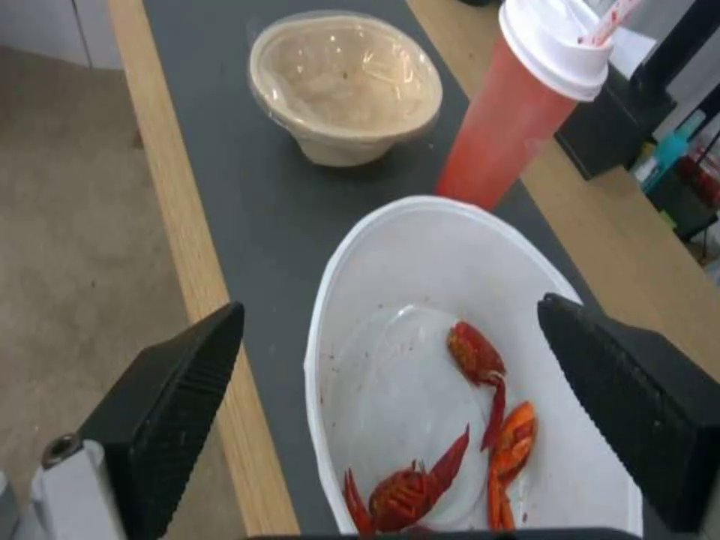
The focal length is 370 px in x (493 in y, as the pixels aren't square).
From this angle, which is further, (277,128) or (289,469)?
(277,128)

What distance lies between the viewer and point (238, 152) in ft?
1.218

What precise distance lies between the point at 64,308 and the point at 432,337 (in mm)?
1101

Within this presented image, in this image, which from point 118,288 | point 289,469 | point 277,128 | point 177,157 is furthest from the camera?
point 118,288

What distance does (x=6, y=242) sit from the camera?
3.333 feet

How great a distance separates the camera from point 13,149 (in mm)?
1120

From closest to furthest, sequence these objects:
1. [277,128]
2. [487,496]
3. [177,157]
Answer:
[487,496], [177,157], [277,128]

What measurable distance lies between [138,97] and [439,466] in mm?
385

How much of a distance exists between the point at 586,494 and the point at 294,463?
21.5 centimetres

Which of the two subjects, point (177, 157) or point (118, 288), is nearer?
point (177, 157)

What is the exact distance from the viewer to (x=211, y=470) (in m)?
0.954

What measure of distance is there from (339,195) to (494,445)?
237 mm

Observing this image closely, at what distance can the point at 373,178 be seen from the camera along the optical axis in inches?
16.41

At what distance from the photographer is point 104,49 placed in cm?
128.6

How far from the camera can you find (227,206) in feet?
1.121

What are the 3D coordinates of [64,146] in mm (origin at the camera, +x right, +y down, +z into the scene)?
(-970, -317, 1170)

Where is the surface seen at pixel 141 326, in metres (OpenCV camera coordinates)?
(-0.633, 0.110, 1.036)

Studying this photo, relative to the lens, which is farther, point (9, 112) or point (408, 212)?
point (9, 112)

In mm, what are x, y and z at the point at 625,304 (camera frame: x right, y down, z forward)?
(342, 28, 471)

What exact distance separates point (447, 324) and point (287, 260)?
0.534ft

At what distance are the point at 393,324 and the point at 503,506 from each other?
0.476ft

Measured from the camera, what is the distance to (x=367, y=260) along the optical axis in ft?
0.956

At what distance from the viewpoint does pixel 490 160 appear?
0.326 metres
